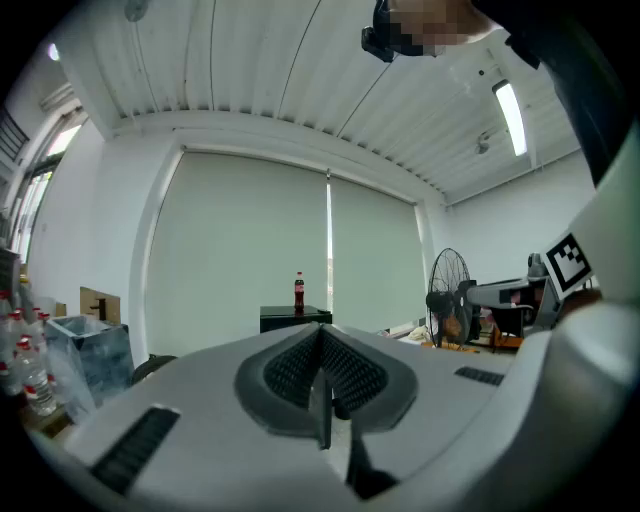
In this picture, how far from the camera is the bottle located at (297,293)?
a) 0.90 m
b) 0.45 m
a

In this picture, how far from the camera is point (344,203)?
a) 1.05 m
b) 1.73 m
c) 2.84 m
d) 0.64 m
b

In this picture, how far from the camera is point (404,129)?
a) 1.36 m
b) 0.68 m
c) 0.34 m
a

In this picture, how far from the camera is the fridge located at (295,318)?
a) 0.70 m
b) 0.25 m
c) 0.42 m
d) 1.17 m
a

In this picture, how far from the camera is point (360,287)?
a) 1.60 m
b) 0.91 m
c) 0.52 m
a

In this picture, how far from the camera is point (317,288)?
a) 0.66 m
b) 1.41 m
b

